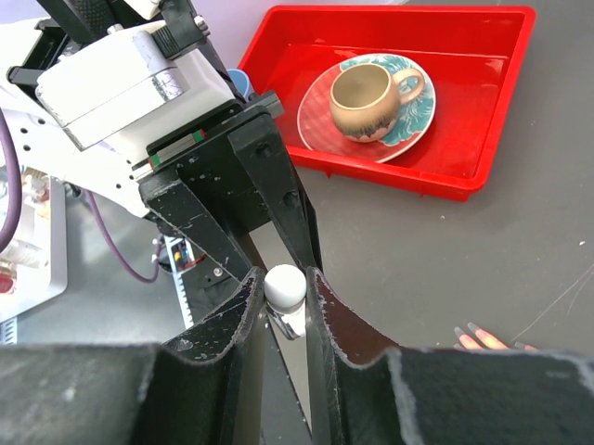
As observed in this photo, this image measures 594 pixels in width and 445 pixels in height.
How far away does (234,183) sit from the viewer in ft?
0.646

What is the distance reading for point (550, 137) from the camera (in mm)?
494

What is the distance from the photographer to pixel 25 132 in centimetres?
39.9

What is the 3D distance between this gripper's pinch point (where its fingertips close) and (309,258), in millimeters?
53

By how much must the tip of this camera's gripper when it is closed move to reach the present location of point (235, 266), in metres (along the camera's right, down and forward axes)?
(-0.030, 0.002, 0.049)

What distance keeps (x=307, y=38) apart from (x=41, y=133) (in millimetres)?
487

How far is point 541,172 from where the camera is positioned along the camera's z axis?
480 mm

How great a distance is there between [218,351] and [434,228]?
475mm

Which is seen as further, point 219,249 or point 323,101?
point 323,101

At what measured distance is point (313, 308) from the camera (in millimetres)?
102

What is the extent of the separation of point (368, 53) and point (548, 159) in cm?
34.8

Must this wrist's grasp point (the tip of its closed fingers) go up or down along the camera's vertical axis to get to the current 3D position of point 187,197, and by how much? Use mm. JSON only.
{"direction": "up", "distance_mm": 33}

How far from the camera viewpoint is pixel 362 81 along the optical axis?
0.527m

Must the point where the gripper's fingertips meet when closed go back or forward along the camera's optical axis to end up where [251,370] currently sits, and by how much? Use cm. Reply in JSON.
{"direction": "back", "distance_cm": 7.2}

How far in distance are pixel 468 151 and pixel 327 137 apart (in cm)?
21.2

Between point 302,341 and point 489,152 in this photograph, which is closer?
point 489,152

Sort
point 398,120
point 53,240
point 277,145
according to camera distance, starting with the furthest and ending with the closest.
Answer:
point 53,240 > point 398,120 > point 277,145

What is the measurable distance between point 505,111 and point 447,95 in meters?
0.141

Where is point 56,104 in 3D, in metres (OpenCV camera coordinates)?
(-0.077, -0.039, 0.116)

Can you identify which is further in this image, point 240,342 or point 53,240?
point 53,240

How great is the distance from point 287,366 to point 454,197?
32.2 cm

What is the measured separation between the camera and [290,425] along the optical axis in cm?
46.1

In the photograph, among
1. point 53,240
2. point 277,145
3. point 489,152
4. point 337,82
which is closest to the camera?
point 277,145

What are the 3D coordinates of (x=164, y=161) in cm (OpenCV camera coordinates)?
(-6.1, -3.0, 16.8)

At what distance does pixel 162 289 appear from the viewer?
60.6 cm

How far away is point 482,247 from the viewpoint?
47.0 centimetres

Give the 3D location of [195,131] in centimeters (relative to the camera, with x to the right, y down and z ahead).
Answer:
(-4.8, -4.5, 17.2)
